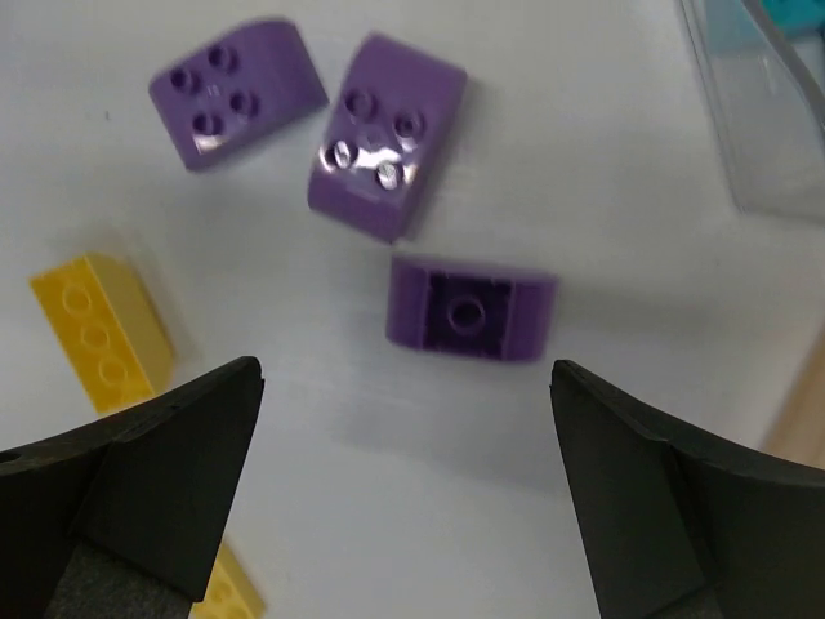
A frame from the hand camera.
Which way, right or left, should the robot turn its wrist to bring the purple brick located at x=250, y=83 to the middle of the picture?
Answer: Left.
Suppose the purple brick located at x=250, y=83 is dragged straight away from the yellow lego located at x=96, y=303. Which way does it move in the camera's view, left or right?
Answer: Right.
